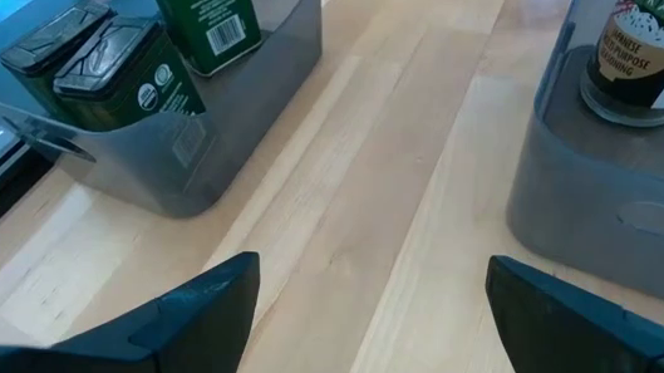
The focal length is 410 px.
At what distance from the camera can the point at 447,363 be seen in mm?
176

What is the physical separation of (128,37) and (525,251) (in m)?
0.226

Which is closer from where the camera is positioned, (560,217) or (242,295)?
(242,295)

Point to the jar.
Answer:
[647,42]

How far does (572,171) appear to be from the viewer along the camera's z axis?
14.5cm

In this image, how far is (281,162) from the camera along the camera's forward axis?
0.839ft

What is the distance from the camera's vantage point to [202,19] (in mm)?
275

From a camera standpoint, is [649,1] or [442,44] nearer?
[649,1]

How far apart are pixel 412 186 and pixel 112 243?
0.176 metres

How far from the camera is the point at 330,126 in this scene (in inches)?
10.60

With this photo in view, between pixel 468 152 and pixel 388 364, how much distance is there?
0.132 m

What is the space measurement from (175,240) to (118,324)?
17.4 centimetres

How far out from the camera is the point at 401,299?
196 mm

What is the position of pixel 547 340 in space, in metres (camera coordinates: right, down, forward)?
(0.043, 0.031, 0.079)

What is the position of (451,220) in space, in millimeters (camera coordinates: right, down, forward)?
(64, 18, 218)

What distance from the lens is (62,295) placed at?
0.715ft

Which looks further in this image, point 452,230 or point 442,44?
point 442,44

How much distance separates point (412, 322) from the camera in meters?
0.189
